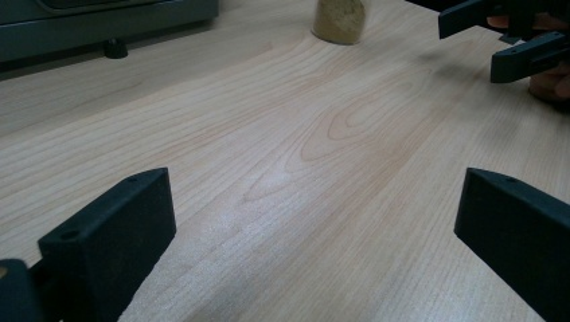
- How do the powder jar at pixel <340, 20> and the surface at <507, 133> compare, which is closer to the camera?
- The surface at <507, 133>
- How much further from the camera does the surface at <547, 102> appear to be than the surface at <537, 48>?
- 9 centimetres
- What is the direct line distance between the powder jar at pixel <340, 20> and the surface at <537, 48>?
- 24 centimetres
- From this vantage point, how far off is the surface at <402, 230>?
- 21 centimetres
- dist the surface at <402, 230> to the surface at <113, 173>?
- 22 centimetres
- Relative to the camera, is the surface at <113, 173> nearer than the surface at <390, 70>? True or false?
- True
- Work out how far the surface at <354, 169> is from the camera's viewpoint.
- 25 centimetres
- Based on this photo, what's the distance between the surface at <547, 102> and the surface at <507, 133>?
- 13 centimetres
